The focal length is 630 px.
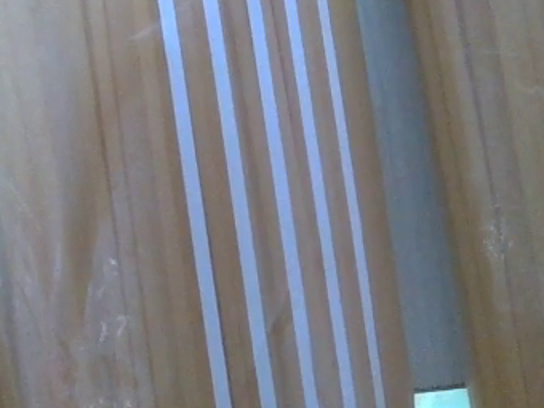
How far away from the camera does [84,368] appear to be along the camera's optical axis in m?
0.09

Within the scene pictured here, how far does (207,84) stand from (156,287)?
29mm

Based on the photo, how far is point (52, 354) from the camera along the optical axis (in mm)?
87

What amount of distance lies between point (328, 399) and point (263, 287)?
1.8 centimetres

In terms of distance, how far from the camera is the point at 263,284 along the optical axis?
86 millimetres

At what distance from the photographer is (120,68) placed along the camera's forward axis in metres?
0.09

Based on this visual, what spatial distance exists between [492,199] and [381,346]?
0.03 meters

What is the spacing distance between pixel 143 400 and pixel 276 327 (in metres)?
0.02

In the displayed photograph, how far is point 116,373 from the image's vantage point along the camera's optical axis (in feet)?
0.28

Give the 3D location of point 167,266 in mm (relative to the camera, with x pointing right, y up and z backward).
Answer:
(-15, -9, -85)

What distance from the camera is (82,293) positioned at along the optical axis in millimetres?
86

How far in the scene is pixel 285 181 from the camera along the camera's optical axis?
87mm

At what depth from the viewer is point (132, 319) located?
0.09 metres

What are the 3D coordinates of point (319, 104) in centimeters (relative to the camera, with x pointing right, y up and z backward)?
(0.6, 1.3, -8.8)

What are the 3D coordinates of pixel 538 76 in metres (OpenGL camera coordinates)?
(0.035, 0.017, -0.086)

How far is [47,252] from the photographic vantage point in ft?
0.29

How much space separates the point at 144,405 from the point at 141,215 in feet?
0.09

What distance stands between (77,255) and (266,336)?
2.9 centimetres
